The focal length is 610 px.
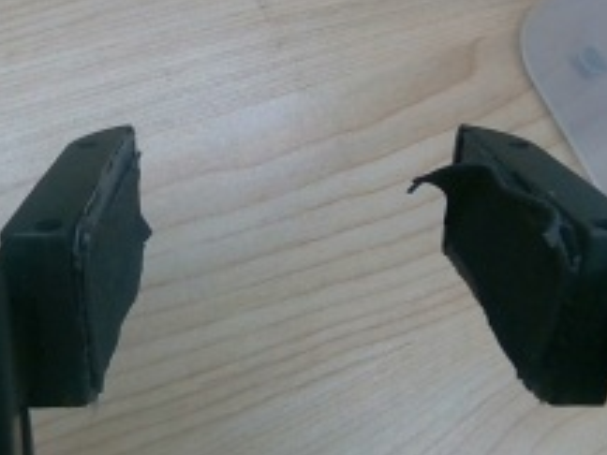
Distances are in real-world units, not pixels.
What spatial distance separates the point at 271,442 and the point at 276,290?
41 mm

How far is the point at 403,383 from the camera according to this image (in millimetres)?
181

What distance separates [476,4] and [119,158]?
175mm

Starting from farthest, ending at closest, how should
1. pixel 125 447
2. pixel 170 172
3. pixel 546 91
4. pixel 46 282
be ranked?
pixel 546 91, pixel 170 172, pixel 125 447, pixel 46 282

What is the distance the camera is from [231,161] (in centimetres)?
18.7

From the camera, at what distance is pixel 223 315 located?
174mm

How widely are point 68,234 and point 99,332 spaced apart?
0.053ft

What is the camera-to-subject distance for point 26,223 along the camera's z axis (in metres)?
0.08

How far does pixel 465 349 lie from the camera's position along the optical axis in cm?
18.8

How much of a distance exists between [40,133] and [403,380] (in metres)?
0.13

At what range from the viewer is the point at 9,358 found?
0.06 meters

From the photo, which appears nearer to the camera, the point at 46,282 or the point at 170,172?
the point at 46,282

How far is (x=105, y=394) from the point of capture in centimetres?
16.1

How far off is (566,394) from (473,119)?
0.454 ft

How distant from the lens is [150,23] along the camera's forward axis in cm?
19.4

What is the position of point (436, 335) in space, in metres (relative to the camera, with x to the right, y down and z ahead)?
(0.039, 0.032, 0.187)

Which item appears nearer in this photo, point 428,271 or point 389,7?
point 428,271

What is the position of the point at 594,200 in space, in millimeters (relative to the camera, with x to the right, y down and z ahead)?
(40, -4, 87)

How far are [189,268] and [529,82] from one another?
0.452 feet

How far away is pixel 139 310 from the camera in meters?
0.17

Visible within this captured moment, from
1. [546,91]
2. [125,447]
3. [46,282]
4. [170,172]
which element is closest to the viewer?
[46,282]

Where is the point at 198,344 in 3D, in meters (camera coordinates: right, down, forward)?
(-0.030, 0.032, 0.170)
